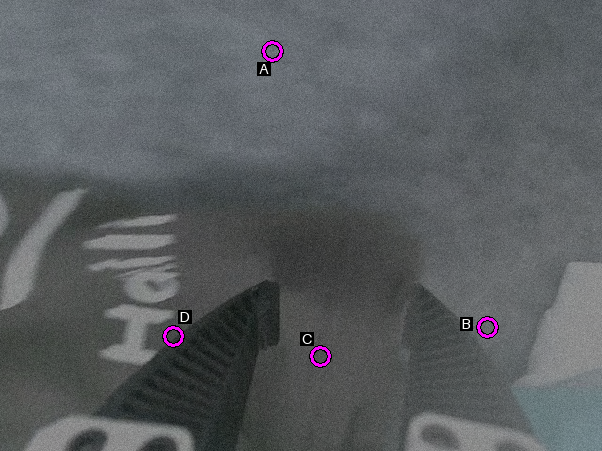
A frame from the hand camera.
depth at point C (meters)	0.152
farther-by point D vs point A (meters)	0.025
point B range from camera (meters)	0.149
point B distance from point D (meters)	0.109
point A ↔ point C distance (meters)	0.103
